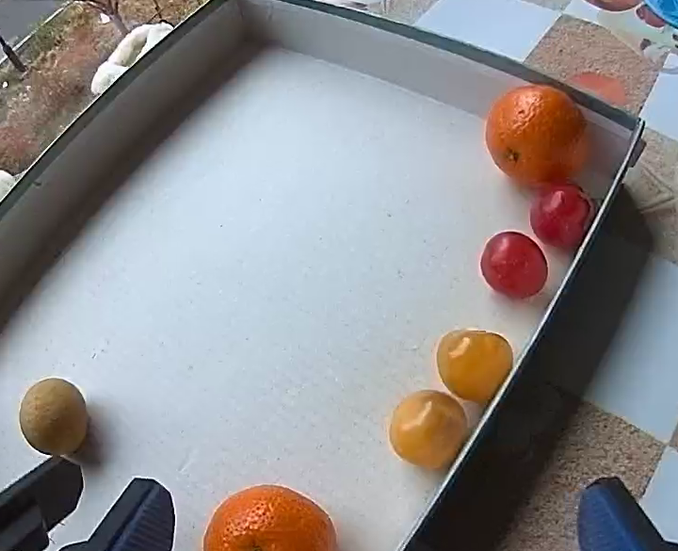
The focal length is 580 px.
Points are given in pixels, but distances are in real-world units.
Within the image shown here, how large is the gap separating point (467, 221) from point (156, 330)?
0.402 feet

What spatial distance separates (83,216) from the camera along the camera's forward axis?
0.809 ft

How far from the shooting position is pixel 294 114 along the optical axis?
0.836ft

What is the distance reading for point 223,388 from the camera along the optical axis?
193mm

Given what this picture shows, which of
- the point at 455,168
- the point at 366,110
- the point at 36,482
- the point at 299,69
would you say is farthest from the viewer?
the point at 299,69

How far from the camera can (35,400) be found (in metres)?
0.174

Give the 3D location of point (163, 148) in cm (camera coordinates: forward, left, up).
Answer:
(25.9, 8.2, 6.0)

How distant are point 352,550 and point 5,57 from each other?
2.617 metres

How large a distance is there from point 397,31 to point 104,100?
13.2 centimetres

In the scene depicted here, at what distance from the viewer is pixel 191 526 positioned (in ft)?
0.557

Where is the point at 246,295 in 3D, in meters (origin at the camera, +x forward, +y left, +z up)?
(0.210, 0.034, -0.007)

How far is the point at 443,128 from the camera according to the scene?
0.777 ft

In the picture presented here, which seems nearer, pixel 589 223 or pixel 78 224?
pixel 589 223

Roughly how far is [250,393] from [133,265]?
0.079 metres

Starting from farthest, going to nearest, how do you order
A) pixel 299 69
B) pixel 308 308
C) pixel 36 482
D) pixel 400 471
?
1. pixel 299 69
2. pixel 308 308
3. pixel 400 471
4. pixel 36 482

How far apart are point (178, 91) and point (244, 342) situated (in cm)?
14.2

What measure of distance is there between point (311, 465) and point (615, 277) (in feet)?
0.409

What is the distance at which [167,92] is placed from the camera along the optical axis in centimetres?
26.5

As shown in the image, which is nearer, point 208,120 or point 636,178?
point 636,178

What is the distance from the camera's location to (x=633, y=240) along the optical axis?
0.648 feet

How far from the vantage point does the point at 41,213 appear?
235 millimetres

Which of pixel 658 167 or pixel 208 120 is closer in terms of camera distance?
pixel 658 167

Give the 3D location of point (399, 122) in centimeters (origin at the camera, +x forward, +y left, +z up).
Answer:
(24.3, -2.5, 6.6)
